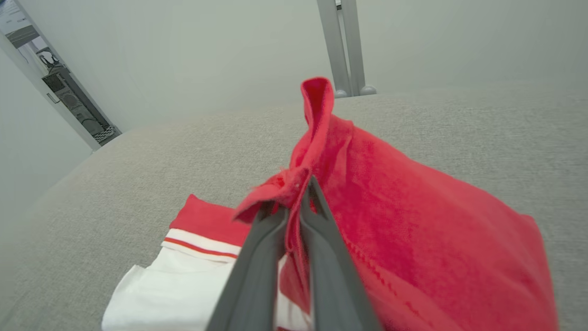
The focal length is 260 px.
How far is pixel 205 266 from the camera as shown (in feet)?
0.630

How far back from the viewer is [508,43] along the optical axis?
508 mm

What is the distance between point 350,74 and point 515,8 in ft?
1.083

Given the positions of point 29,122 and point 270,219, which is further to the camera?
point 29,122

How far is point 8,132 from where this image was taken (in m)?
0.655

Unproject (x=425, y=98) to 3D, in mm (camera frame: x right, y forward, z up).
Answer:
(161, 323, 83)

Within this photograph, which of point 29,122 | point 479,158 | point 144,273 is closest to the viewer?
point 144,273

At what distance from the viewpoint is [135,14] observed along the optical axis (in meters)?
0.697

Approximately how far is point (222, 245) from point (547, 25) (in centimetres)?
67.2

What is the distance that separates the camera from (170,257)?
206 mm

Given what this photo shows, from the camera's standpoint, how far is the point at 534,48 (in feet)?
1.641

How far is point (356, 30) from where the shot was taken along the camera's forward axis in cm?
57.8

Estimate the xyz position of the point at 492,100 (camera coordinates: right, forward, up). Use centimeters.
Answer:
(21.4, 28.3, 7.1)

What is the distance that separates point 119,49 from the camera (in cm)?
80.0

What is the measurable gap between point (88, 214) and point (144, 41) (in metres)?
0.641

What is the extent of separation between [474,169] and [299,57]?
0.538 m

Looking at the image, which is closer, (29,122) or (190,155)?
(190,155)

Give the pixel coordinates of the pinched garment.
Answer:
(394,224)
